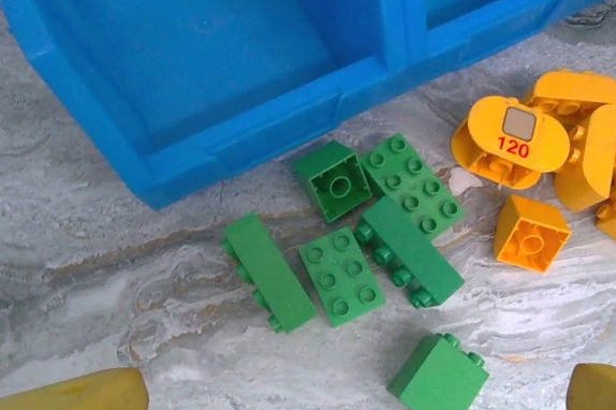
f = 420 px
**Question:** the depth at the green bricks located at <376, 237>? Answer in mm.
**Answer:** I'd estimate 231 mm.

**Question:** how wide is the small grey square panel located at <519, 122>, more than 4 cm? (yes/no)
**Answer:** no

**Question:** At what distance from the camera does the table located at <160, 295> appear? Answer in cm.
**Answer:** 23.8 cm from the camera.

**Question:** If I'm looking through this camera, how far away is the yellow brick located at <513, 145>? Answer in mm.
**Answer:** The yellow brick located at <513, 145> sits about 244 mm away.

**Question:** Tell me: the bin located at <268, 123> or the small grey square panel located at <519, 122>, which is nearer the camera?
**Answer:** It looks like the bin is nearer.

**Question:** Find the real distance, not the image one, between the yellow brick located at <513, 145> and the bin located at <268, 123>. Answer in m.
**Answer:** Close to 0.140 m.

